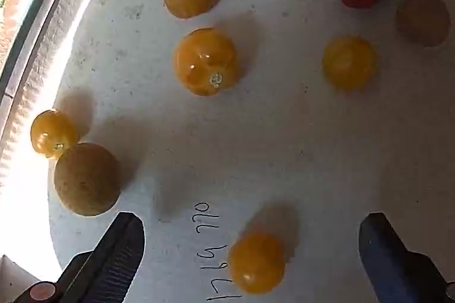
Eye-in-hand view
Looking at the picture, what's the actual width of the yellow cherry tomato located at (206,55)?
roughly 0.024 m
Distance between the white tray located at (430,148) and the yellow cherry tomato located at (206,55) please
Just about 0.101 m.
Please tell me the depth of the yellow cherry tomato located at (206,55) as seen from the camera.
0.127 m or so.
